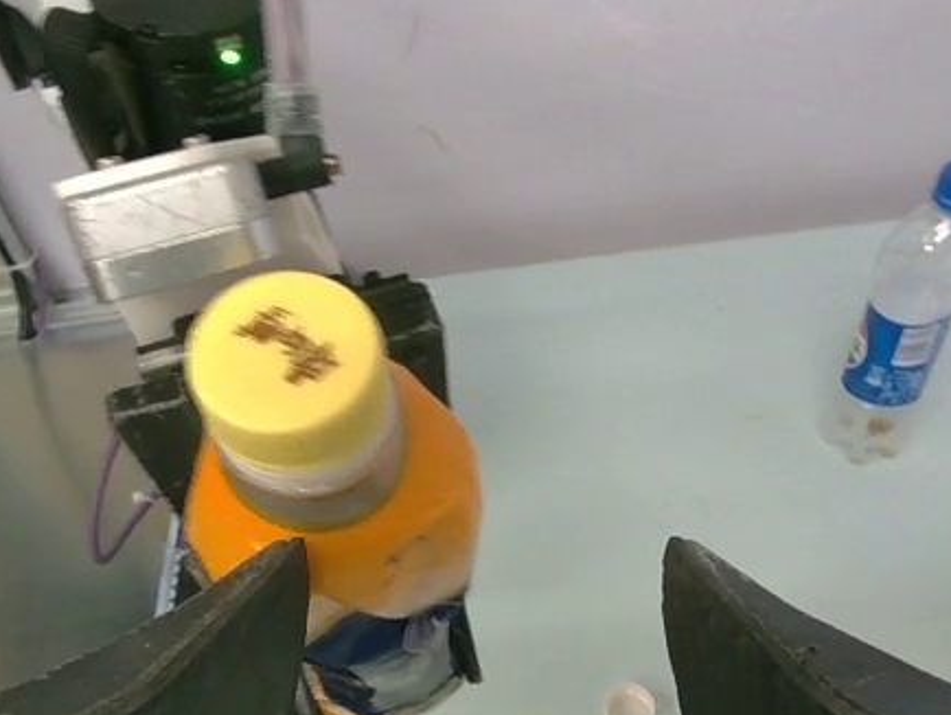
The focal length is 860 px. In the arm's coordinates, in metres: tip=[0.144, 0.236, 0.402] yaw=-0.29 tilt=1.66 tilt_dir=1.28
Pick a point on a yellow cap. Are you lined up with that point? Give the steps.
Yellow cap: pixel (285, 349)
Spot straight below the gripper: below the image
Error right in the image ≈ -0.027 m
Error up in the image ≈ 0.008 m
Image right, in the arm's axes = (cos(yaw), sin(yaw)) = (cos(-0.29), sin(-0.29)) = (0.958, -0.286)
Image up, in the arm's axes = (-sin(yaw), cos(yaw)) = (0.286, 0.958)
Move = error right × image right + error up × image up = -0.027 × (0.958, -0.286) + 0.008 × (0.286, 0.958) = (-0.024, 0.015) m
Target = tip + move = (0.144, 0.236) + (-0.024, 0.015) = (0.120, 0.251) m
Length of the move = √((-0.024)² + 0.015²) = 0.028 m
Lined up (within 0.02 m)? 0.028 ≥ 0.02, so no
